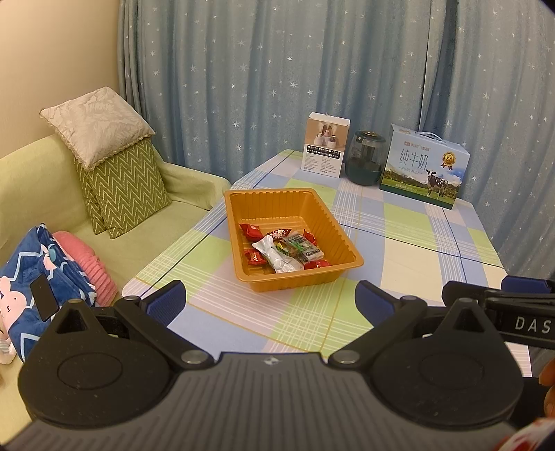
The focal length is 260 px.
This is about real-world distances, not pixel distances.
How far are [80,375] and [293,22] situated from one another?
110.8 centimetres

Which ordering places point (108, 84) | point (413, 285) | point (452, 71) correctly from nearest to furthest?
1. point (413, 285)
2. point (452, 71)
3. point (108, 84)

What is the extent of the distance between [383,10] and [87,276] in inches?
55.06

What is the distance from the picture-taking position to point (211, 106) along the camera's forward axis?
1.168m

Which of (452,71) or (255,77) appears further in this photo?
(255,77)

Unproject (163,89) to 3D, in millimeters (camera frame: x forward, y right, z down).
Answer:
(1163, -571, -691)

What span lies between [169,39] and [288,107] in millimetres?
766

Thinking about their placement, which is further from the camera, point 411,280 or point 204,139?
point 204,139

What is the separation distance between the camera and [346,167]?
2.728 feet

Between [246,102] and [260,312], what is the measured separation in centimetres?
92.9

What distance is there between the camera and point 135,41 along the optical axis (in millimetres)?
1013

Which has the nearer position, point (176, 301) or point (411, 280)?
point (176, 301)

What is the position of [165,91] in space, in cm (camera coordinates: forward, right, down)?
(117.6, -56.0, -68.5)

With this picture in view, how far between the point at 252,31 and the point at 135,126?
669 millimetres

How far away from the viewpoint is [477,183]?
0.798 meters

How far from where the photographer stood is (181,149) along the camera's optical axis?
1.344 meters

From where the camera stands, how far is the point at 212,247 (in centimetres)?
52.2

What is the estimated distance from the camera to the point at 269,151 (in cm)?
115.2

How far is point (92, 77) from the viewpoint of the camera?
1013mm

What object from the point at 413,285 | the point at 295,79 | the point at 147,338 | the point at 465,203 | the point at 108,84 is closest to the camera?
the point at 147,338

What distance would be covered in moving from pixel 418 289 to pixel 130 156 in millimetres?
1176

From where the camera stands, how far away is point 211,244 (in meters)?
0.527

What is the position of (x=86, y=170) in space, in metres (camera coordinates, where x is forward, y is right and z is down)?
(0.827, -0.731, -0.198)
